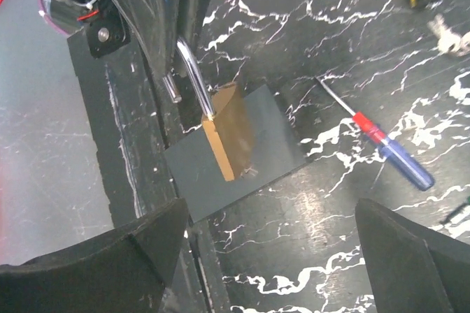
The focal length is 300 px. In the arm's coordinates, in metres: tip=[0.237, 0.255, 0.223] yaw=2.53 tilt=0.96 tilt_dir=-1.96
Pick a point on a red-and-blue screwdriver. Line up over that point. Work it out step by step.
Red-and-blue screwdriver: pixel (393, 151)
Going straight down, the gripper lands at: (320, 190)
Offset right in the picture ≈ 0.077 m
Offset up in the picture ≈ 0.040 m
Picture right, in the arm's axes = (cos(yaw), sin(yaw)) = (cos(2.53), sin(2.53)) = (-0.819, 0.574)
Picture up, in the arm's axes = (-sin(yaw), cos(yaw)) = (-0.574, -0.819)
Move = offset right · picture right + offset up · picture up = 0.077 · (-0.819, 0.574) + 0.040 · (-0.574, -0.819) = (-0.086, 0.011) m
Target = tip + move = (0.237, 0.255) + (-0.086, 0.011) = (0.151, 0.266) m
Distance to move = √((-0.086)² + 0.011²) = 0.087 m
Lined up already (within 0.02 m)? 0.087 ≥ 0.02, so no
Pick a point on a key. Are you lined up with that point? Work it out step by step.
Key: pixel (448, 38)
Going straight down, the gripper lands at: (320, 190)
Offset right in the picture ≈ 0.132 m
Offset up in the picture ≈ 0.150 m
Picture right, in the arm's axes = (cos(yaw), sin(yaw)) = (cos(2.53), sin(2.53)) = (-0.819, 0.574)
Picture up, in the arm's axes = (-sin(yaw), cos(yaw)) = (-0.574, -0.819)
Move = offset right · picture right + offset up · picture up = 0.132 · (-0.819, 0.574) + 0.150 · (-0.574, -0.819) = (-0.194, -0.047) m
Target = tip + move = (0.237, 0.255) + (-0.194, -0.047) = (0.043, 0.208) m
Distance to move = √((-0.194)² + (-0.047)²) = 0.200 m
Lined up (within 0.02 m)? 0.200 ≥ 0.02, so no
